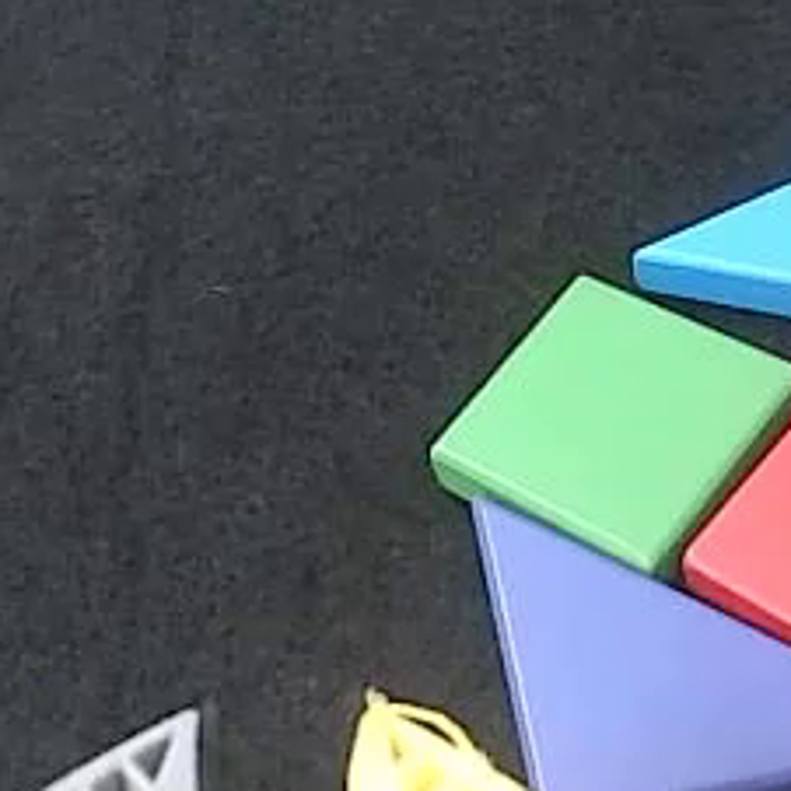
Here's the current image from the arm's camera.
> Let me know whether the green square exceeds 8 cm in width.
No.
